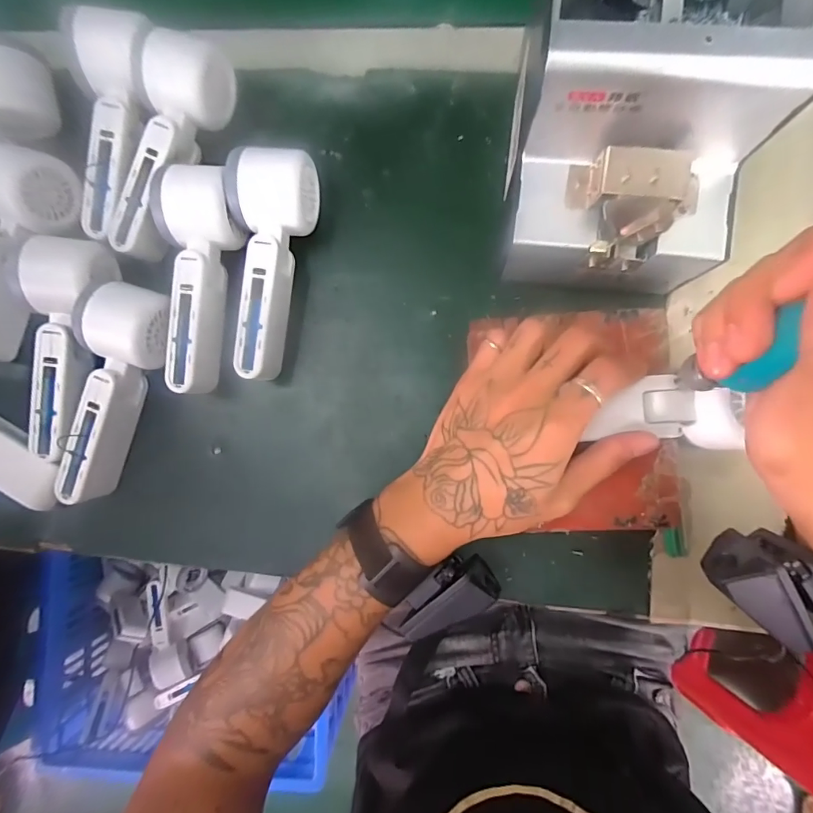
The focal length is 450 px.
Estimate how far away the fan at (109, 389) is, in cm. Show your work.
Edge pixels: (121, 281), (86, 501)
True span: about 16.9 cm
Span in the image = sqrt((121 - 86)^2 + (501 - 281)^2) = 223 px
Depth = focal length * true span / span in the image = 450 * 16.9 / 223 = 34.1 cm
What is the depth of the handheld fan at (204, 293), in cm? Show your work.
Edge pixels: (191, 164), (210, 392)
True span: about 16.9 cm
Span in the image = sqrt((210 - 191)^2 + (392 - 164)^2) = 229 px
Depth = focal length * true span / span in the image = 450 * 16.9 / 229 = 33.2 cm
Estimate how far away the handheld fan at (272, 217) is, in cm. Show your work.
Edge pixels: (258, 146), (270, 381)
True span: about 17.5 cm
Span in the image = sqrt((270 - 258)^2 + (381 - 146)^2) = 235 px
Depth = focal length * true span / span in the image = 450 * 17.5 / 235 = 33.5 cm
